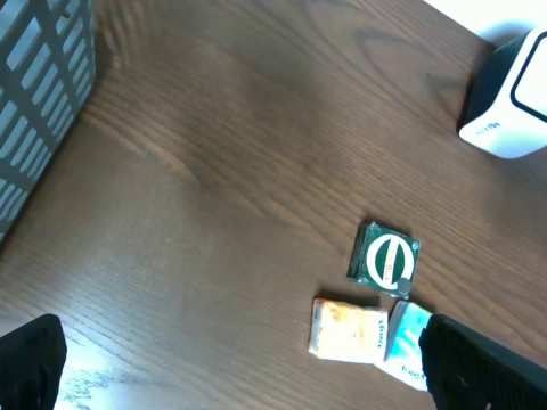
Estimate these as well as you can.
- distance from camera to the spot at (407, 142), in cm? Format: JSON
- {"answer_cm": 45.1}
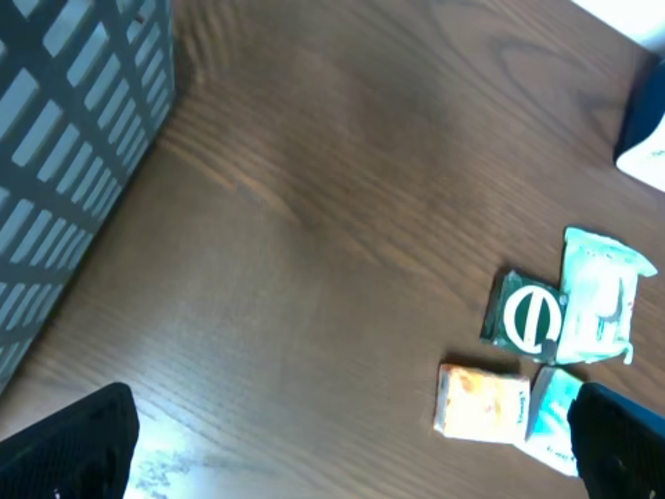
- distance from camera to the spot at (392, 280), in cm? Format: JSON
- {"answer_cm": 38.1}
